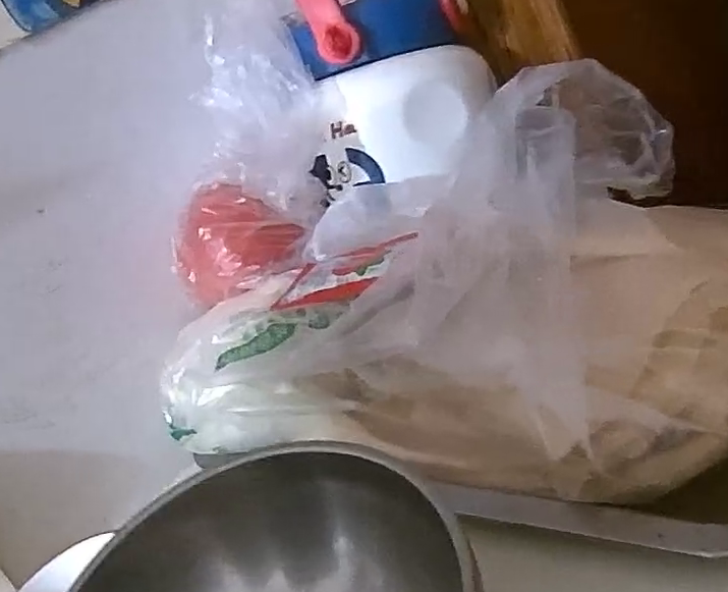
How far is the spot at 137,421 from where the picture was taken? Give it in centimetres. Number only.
38.1
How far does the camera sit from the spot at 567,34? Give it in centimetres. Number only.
37.6
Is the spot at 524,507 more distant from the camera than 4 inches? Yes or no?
yes
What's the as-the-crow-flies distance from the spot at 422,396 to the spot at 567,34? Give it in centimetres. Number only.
23.0
